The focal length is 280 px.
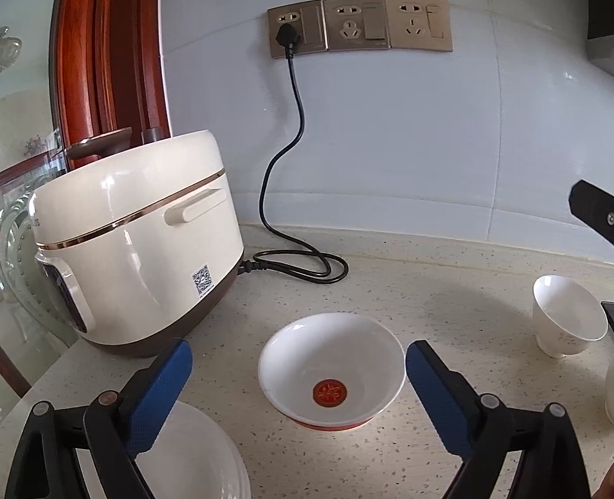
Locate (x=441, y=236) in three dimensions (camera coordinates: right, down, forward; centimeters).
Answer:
(19.9, -2.0, 37.3)

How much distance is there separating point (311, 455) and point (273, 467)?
3.0 cm

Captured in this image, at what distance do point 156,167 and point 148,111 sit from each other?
0.28 m

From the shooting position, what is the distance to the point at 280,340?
19.7 centimetres

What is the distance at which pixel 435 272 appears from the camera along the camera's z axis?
1.188 ft

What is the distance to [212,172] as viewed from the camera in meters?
0.29

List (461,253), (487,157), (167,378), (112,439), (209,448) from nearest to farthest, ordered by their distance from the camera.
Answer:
1. (112,439)
2. (167,378)
3. (209,448)
4. (487,157)
5. (461,253)

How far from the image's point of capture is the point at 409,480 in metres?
0.13

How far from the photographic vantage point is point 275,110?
0.37 meters

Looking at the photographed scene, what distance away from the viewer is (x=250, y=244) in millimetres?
475

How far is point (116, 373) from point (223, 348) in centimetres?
13.4

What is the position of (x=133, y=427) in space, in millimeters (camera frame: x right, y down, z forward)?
(-48, 49, 54)

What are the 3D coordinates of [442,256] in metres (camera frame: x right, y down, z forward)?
(0.200, 0.009, 0.373)

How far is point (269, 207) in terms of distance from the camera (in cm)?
44.7

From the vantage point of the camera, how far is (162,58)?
1.210 ft

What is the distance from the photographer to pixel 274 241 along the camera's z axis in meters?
0.46

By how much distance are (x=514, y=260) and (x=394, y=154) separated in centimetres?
24.2

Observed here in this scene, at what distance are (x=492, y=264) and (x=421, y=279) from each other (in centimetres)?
12.6

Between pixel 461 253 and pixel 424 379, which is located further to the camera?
pixel 461 253

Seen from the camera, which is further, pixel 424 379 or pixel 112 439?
pixel 424 379

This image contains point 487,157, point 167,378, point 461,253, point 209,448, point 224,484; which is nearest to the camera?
point 167,378

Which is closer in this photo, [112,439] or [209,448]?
[112,439]

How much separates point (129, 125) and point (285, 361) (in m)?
0.48
